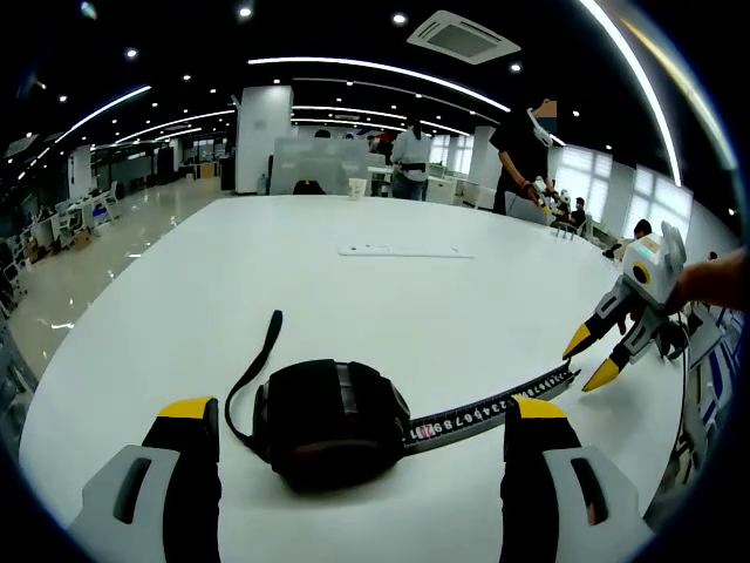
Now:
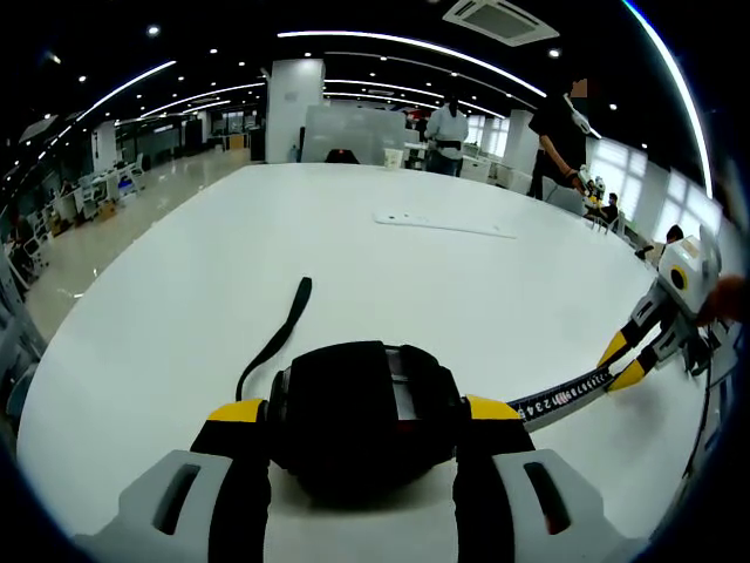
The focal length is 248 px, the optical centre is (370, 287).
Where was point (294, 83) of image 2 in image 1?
[263, 111]
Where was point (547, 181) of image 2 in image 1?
[509, 195]
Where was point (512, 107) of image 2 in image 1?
[476, 124]
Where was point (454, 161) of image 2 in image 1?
[419, 183]
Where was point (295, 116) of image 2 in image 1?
[264, 144]
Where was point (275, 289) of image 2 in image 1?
[251, 321]
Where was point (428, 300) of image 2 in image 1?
[386, 324]
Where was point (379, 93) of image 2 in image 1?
[345, 118]
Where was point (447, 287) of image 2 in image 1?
[404, 311]
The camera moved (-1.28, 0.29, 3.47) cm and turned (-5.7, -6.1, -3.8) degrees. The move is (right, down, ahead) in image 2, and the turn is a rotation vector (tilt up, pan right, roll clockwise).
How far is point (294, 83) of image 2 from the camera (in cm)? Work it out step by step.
Same point in image 1: (263, 111)
Lens distortion: too large to triangulate
Depth by eye ~ 297.5 cm
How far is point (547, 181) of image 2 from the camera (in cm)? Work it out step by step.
Same point in image 1: (509, 195)
Lens distortion: too large to triangulate
Depth by eye ~ 102.3 cm
